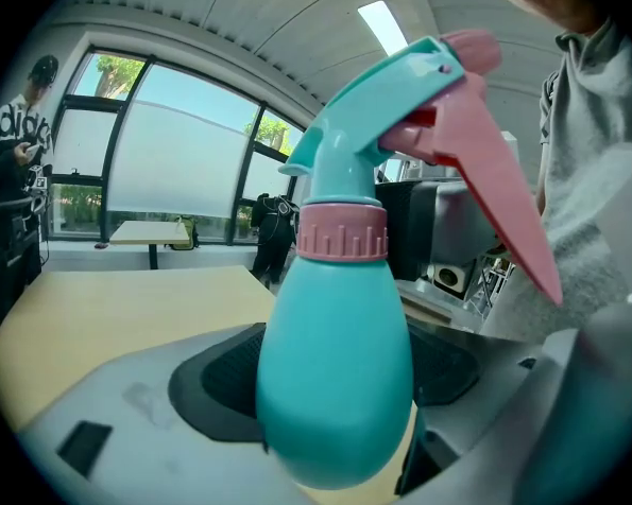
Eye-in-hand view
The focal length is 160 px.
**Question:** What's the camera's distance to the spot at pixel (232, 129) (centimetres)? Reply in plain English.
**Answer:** The distance between the lens and the spot at pixel (232, 129) is 176.1 centimetres.

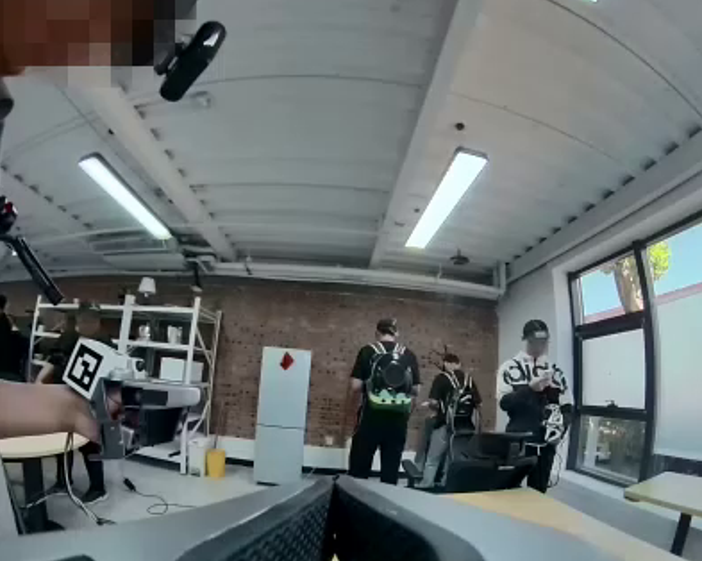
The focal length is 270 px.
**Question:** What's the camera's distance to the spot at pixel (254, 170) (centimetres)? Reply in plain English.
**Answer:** The distance between the lens and the spot at pixel (254, 170) is 237.0 centimetres.

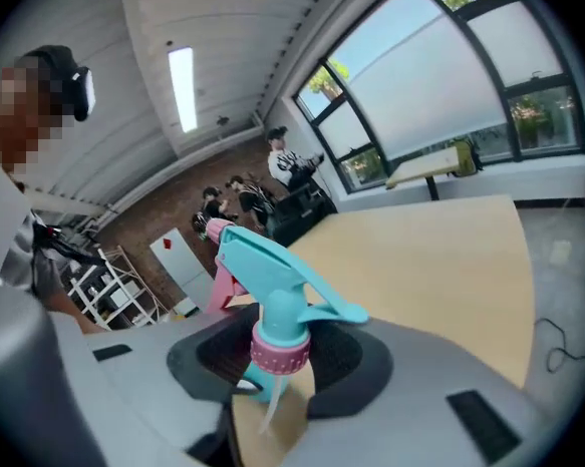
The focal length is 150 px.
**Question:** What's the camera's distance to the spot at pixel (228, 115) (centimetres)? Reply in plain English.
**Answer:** The distance between the lens and the spot at pixel (228, 115) is 225.4 centimetres.

